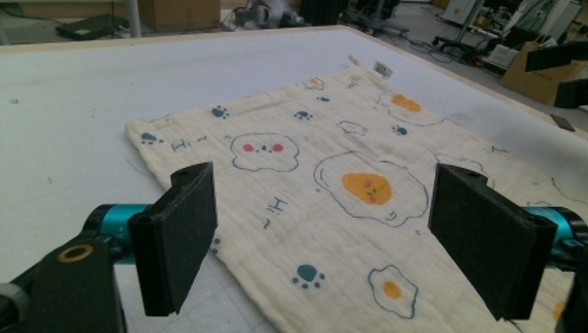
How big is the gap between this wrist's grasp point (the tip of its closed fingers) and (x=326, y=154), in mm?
139

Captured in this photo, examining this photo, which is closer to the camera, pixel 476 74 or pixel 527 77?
pixel 527 77

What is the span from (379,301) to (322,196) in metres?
0.078

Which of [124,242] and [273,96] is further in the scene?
[273,96]

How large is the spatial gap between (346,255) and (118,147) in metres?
0.170

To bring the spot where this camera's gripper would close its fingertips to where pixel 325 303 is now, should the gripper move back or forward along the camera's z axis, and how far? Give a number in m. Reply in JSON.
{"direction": "forward", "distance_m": 0.038}

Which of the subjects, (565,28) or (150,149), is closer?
(150,149)

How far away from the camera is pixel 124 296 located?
0.135 meters

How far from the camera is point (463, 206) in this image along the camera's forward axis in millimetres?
84

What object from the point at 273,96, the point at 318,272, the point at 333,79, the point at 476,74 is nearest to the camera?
the point at 318,272

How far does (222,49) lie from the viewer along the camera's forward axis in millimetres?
384

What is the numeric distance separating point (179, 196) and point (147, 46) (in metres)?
0.343

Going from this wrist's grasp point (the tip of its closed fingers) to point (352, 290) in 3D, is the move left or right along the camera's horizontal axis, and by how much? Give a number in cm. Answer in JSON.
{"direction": "right", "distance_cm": 2.2}

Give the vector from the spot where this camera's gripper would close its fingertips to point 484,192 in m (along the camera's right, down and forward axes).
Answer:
(0.040, -0.001, -0.036)

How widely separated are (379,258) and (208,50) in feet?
1.049

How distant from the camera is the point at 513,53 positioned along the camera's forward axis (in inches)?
109.79

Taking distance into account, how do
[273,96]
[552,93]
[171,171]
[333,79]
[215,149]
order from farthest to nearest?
[552,93] → [333,79] → [273,96] → [215,149] → [171,171]

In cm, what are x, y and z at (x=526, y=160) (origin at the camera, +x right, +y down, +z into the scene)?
(24.2, -0.7, 31.1)

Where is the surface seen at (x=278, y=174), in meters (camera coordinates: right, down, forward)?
(-0.012, 0.005, 0.220)

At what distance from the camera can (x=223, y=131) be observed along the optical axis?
0.249 metres

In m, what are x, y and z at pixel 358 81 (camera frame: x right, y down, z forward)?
(0.083, -0.111, 0.389)

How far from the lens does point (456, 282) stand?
176 mm

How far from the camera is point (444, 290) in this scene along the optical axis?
0.170 meters

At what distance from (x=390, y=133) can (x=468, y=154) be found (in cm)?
7.9

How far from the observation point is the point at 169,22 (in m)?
2.149

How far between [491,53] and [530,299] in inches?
143.94

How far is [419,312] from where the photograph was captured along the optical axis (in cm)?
15.7
